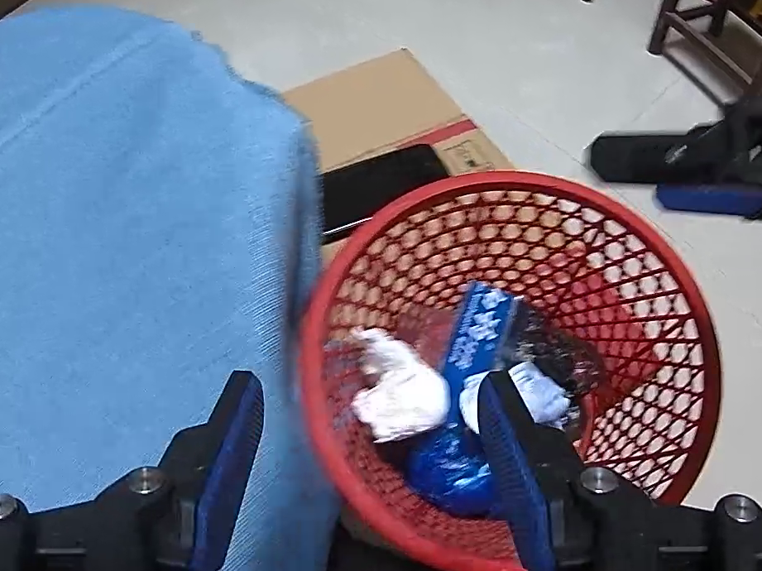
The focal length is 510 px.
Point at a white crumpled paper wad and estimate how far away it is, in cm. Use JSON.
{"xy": [396, 396], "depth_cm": 29.4}
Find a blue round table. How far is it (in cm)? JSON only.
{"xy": [35, 224], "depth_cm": 27.1}
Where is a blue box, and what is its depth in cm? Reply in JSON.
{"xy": [479, 332], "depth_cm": 31.2}
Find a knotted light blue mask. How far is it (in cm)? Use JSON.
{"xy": [542, 392], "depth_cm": 29.8}
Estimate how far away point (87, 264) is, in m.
0.250
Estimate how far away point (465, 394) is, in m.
0.291
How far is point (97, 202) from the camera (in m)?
0.272
